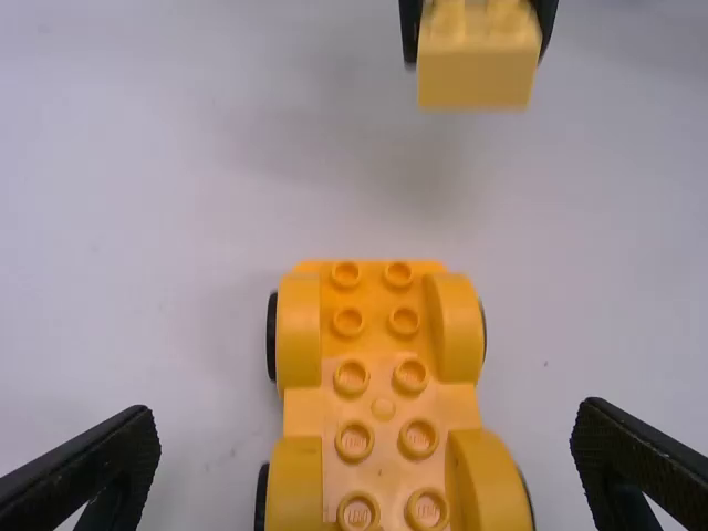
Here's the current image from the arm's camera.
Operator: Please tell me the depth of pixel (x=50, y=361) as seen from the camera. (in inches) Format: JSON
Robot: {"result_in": 5.2}
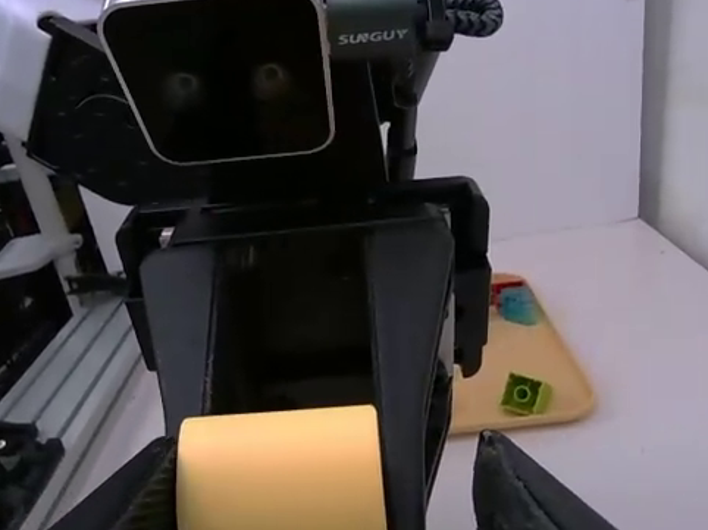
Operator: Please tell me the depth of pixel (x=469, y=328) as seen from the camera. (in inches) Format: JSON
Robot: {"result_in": 6.9}
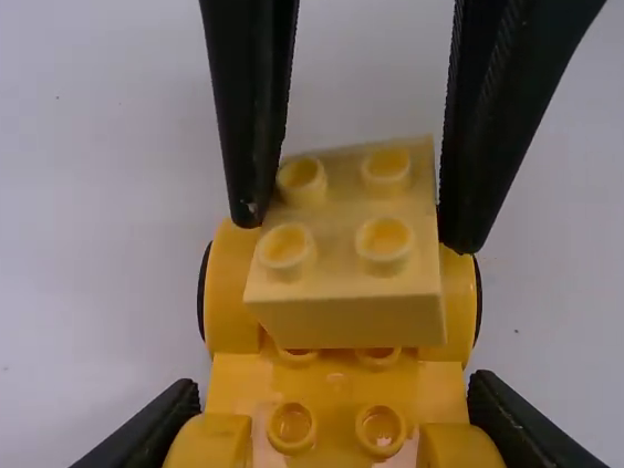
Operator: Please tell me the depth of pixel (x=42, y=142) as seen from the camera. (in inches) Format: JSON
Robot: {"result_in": 6.2}
